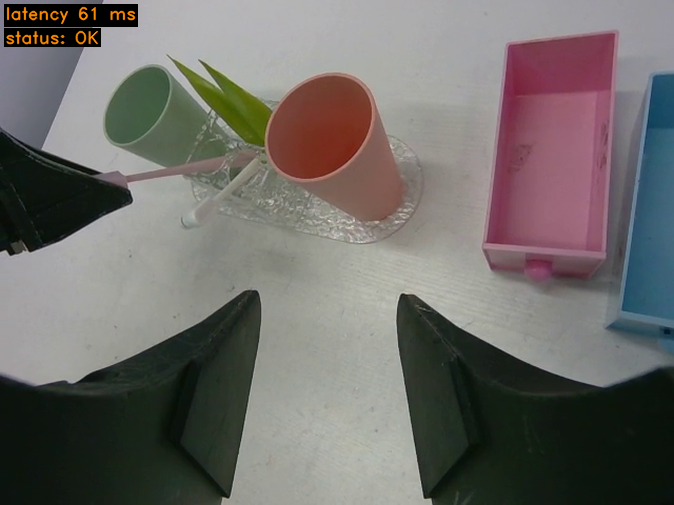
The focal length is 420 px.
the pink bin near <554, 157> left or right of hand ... right
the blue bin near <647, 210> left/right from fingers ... right: 24 centimeters
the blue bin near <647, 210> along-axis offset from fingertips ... 14 centimeters
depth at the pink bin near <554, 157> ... 35 centimeters
